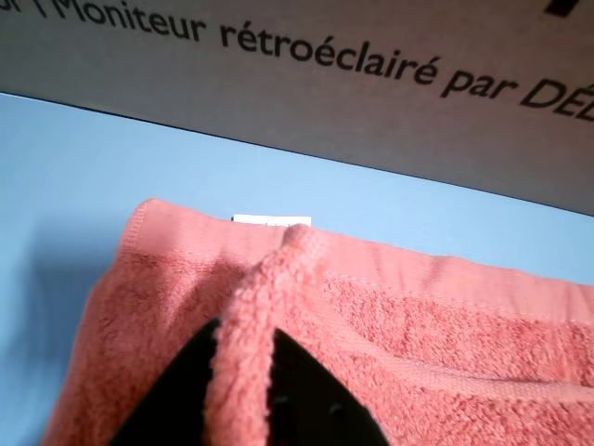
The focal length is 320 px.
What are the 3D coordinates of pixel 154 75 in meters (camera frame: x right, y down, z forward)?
(-0.043, -0.061, 0.118)

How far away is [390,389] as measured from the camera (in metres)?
0.103

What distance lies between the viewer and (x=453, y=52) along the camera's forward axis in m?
0.085

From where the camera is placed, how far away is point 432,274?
0.389 feet

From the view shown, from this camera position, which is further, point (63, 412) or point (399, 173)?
point (399, 173)

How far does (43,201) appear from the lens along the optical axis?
131 millimetres

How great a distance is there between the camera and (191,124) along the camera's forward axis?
0.139 meters

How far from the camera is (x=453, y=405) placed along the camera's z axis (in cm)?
10.2

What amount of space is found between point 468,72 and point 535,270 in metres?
0.083

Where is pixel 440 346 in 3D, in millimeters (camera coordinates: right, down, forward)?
(57, 35, 110)

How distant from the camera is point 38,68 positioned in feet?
0.421

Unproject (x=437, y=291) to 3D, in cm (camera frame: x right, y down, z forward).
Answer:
(6.0, 1.7, 11.6)

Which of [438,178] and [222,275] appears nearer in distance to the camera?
[222,275]

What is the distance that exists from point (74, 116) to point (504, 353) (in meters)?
0.196

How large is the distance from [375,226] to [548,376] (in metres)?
0.076

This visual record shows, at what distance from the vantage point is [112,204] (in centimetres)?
13.1

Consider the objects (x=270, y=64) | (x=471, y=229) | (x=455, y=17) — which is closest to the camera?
(x=455, y=17)

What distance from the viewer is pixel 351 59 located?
94mm

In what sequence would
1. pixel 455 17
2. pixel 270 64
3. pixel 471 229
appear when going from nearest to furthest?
pixel 455 17
pixel 270 64
pixel 471 229

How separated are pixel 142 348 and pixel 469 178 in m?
0.138

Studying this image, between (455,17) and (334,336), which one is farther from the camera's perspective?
(334,336)

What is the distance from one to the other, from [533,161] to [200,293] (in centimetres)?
12.6

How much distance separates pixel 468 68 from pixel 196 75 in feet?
0.278
